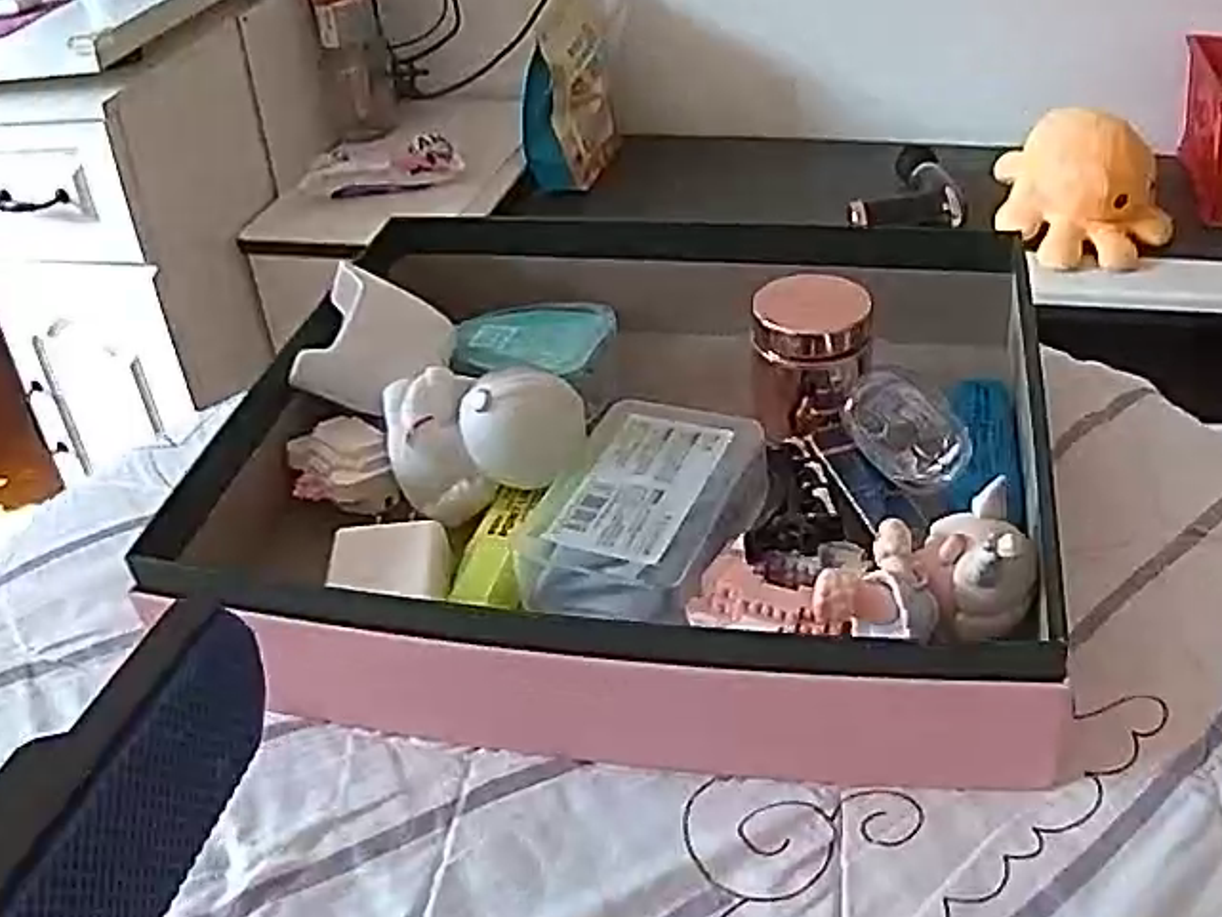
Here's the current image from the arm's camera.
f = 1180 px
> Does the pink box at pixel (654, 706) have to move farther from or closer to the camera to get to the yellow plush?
farther
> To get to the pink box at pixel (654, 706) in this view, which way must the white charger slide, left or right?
right
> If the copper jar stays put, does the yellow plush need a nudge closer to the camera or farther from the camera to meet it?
closer
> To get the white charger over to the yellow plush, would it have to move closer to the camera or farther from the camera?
farther
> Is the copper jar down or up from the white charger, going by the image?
up
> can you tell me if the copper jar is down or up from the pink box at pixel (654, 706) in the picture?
up
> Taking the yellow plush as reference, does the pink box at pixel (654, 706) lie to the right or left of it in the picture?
left
